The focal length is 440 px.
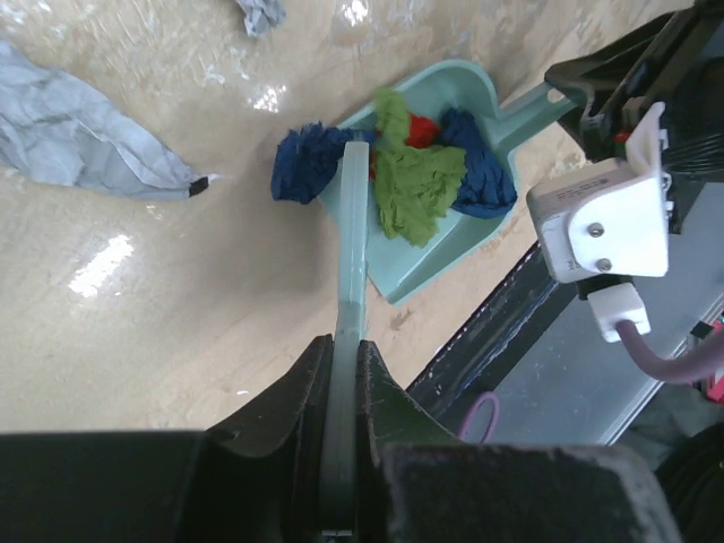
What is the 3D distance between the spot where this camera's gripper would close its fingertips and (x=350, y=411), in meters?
0.062

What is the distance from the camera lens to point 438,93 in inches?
11.45

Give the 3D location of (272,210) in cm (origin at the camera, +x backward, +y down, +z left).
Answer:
(-26.4, -3.8, 5.8)

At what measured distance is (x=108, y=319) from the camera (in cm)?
23.8

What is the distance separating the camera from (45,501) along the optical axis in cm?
3.0

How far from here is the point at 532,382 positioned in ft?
1.724

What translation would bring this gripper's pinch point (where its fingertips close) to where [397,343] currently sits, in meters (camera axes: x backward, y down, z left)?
(-0.229, 0.034, -0.032)

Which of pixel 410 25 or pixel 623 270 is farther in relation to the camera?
pixel 410 25

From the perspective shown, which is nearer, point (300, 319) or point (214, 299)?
point (214, 299)

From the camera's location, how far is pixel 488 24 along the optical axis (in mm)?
291

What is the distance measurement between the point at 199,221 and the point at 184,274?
0.107 ft

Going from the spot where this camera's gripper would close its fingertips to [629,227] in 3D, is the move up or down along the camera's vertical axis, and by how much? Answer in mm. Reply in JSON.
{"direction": "up", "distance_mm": 43}

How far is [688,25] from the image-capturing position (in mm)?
213

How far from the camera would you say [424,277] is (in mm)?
343

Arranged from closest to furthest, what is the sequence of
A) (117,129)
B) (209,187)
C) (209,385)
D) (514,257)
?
(117,129), (209,187), (209,385), (514,257)

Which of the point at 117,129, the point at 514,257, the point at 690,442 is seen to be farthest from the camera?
the point at 690,442

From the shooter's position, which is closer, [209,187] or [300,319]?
[209,187]

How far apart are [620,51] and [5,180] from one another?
1.061 feet

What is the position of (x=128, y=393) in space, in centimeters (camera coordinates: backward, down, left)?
(-26.2, 7.1, 14.5)

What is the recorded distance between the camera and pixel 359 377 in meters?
0.106

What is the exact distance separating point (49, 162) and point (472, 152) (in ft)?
0.773

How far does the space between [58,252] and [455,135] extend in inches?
9.33

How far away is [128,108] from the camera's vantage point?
0.204 meters

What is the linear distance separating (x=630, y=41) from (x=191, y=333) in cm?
30.9

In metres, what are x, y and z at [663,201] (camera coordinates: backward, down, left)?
(-0.165, -0.028, -0.111)

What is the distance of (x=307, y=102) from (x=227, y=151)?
0.173 feet

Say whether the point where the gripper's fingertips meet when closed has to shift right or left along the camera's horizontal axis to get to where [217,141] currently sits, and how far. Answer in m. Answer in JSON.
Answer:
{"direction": "left", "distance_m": 0.071}
